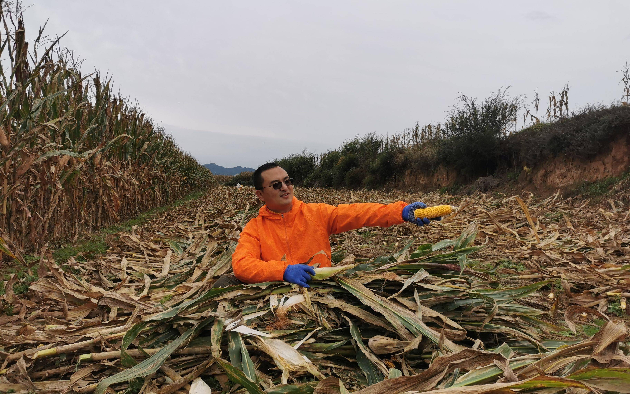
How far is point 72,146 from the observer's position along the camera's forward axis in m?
4.70

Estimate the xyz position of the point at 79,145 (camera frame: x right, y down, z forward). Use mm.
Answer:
(-3177, -692, 4742)

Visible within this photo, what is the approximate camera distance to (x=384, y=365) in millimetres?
1463

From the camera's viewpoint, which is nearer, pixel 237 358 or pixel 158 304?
pixel 237 358

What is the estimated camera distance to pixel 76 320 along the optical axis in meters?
2.12

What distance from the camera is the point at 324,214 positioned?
8.54 ft

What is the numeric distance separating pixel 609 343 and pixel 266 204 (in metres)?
2.05

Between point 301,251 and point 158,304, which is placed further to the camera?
point 301,251

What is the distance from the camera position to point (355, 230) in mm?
4930

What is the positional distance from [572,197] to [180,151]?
49.3 feet

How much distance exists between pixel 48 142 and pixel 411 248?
4.22 m

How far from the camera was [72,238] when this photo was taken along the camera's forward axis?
5074 millimetres

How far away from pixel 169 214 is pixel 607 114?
34.8 feet

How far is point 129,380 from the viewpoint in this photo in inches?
55.9

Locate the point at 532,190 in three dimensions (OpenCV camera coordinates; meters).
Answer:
(6.40, -0.20, 10.30)

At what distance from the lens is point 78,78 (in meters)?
5.34

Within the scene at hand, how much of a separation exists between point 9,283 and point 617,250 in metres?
5.00

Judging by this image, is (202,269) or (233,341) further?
(202,269)

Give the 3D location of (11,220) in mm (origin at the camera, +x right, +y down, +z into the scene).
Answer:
(-3263, 256, 3777)

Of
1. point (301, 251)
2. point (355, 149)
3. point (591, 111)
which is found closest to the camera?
point (301, 251)

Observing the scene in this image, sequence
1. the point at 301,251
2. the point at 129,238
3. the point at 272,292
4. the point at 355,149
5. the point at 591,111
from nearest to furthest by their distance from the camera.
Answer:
1. the point at 272,292
2. the point at 301,251
3. the point at 129,238
4. the point at 591,111
5. the point at 355,149

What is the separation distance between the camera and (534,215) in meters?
5.16

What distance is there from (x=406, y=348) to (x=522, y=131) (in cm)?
1262
